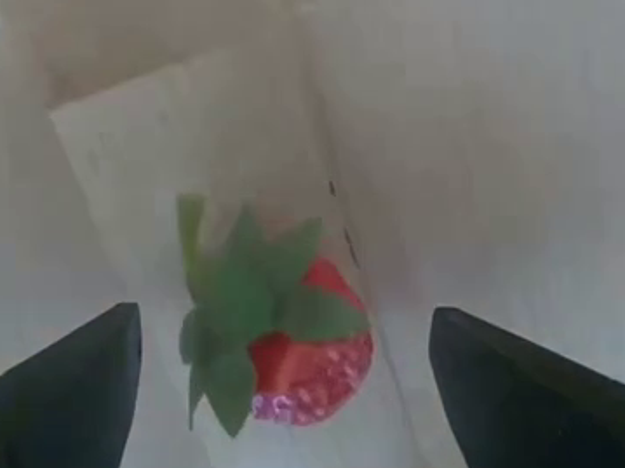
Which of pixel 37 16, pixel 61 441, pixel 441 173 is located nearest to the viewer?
pixel 61 441

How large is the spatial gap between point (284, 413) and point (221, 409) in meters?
0.01

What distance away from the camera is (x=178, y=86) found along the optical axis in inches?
3.82

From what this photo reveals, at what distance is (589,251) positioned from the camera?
120mm

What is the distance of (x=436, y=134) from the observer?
4.21 inches

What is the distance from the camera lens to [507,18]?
4.00 inches

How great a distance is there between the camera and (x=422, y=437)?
131 mm

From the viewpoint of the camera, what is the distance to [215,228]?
0.350ft

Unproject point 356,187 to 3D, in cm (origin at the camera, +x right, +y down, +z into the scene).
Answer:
(0.8, -0.9, 10.8)

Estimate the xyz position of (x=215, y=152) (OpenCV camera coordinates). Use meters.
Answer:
(-0.018, -0.015, 0.102)

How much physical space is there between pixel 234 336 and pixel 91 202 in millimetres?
38

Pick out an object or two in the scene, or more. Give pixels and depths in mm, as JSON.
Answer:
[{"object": "strawberry", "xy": [281, 338], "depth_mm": 91}]

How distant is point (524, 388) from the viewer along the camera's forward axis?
0.08m

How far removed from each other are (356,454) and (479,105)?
80 mm

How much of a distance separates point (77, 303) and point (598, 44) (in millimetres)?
107

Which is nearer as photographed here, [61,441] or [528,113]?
[61,441]

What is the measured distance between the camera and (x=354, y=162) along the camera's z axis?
0.11m

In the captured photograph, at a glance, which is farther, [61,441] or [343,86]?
[343,86]
